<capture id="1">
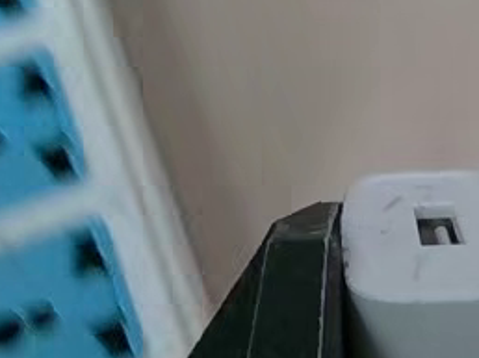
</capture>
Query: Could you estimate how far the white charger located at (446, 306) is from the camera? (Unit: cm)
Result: About 7.1 cm
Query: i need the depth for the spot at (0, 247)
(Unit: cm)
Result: About 16.4 cm
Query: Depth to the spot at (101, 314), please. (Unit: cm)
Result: About 16.0 cm
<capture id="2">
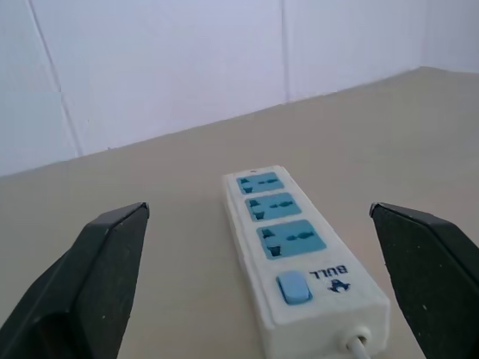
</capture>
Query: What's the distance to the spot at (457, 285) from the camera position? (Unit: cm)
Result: About 6.6 cm
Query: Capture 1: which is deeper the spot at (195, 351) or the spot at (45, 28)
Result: The spot at (45, 28)
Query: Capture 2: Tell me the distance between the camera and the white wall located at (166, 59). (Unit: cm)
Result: About 50.8 cm
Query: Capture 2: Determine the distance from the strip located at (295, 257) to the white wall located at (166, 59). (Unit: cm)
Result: About 41.8 cm
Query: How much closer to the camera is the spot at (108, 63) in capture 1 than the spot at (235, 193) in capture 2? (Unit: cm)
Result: 8.4 cm
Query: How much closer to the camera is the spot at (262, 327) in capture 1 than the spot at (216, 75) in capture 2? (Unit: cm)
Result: 49.0 cm
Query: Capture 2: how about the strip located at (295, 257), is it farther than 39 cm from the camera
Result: No
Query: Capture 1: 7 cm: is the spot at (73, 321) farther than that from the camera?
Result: Yes
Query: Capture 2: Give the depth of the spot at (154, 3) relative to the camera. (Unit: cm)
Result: About 47.2 cm
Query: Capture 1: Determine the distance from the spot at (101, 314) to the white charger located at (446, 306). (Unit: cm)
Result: About 10.3 cm
